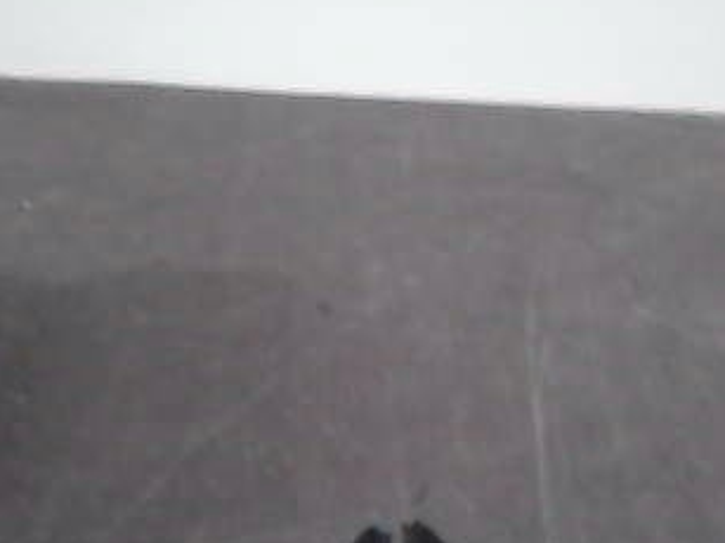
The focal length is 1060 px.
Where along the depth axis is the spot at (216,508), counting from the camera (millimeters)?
The camera is 350 millimeters from the spot at (216,508).
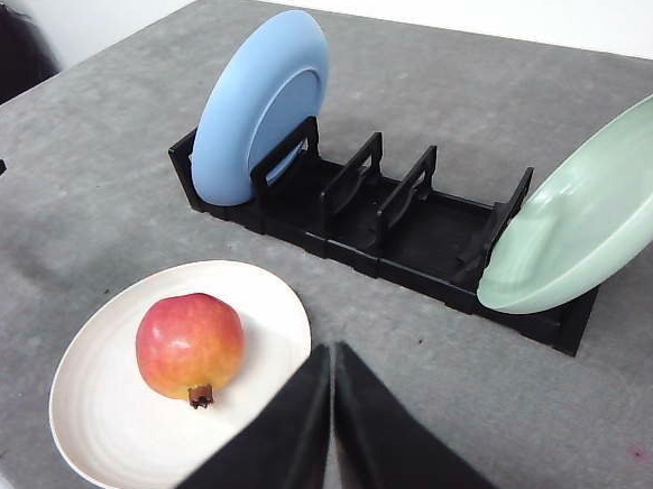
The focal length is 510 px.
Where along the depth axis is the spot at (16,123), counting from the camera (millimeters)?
The camera is 745 millimeters from the spot at (16,123).
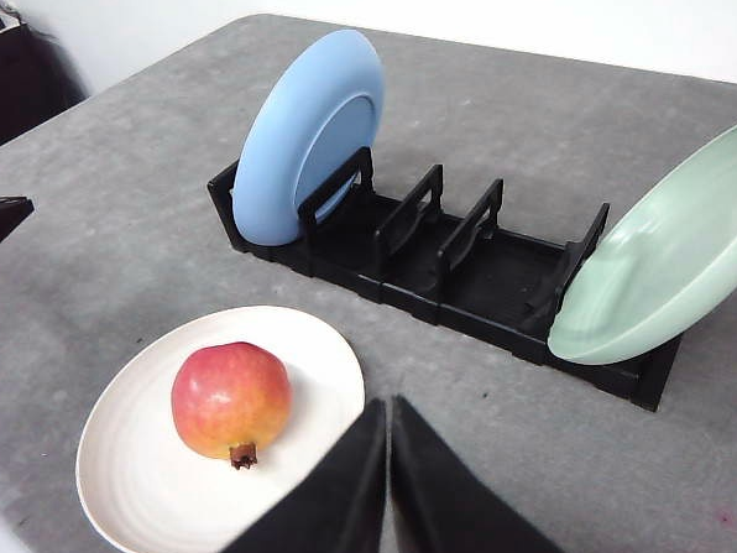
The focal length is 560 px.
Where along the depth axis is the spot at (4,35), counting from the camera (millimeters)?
The camera is 1408 millimeters from the spot at (4,35).
